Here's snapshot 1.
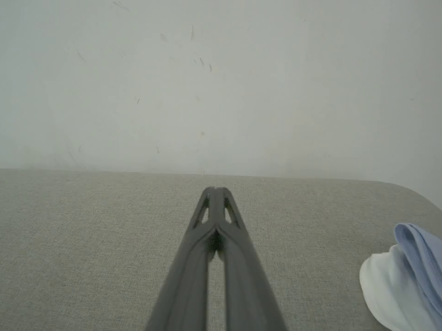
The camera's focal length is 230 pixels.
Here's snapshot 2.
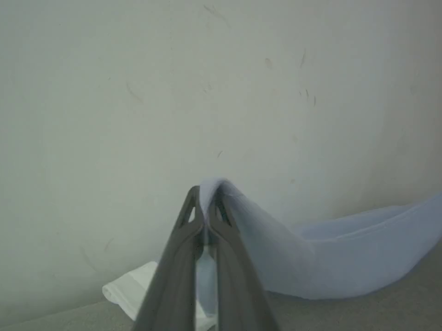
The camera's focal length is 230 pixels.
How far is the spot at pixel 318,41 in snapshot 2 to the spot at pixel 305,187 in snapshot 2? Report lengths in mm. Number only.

253

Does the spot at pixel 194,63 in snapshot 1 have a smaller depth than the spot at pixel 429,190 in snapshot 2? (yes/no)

Yes.

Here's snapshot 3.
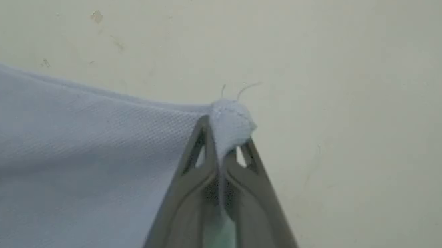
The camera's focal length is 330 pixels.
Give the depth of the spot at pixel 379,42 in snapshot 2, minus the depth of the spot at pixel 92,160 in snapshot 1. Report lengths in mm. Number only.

-283

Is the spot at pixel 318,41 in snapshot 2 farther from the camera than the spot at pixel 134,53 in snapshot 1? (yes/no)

No.

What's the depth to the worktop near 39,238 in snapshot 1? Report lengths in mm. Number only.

279

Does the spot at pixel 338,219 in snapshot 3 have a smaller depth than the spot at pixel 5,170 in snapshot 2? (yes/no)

No.

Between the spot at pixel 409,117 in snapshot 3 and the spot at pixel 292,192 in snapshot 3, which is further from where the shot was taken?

spot at pixel 292,192 in snapshot 3

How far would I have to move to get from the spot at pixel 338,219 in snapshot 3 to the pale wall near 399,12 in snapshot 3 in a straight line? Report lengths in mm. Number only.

254

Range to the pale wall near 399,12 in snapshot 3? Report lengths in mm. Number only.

338

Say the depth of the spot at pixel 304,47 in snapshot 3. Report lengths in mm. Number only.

370

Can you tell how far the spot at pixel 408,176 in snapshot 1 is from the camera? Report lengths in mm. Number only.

555

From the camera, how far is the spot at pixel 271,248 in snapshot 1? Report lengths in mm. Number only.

270

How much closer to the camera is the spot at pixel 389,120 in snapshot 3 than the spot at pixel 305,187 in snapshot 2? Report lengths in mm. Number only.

71

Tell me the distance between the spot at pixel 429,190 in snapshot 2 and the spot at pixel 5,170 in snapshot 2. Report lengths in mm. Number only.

883

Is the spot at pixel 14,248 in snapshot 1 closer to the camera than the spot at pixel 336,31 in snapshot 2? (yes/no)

Yes.

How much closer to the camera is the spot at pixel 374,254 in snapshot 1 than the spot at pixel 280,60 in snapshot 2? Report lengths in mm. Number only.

79

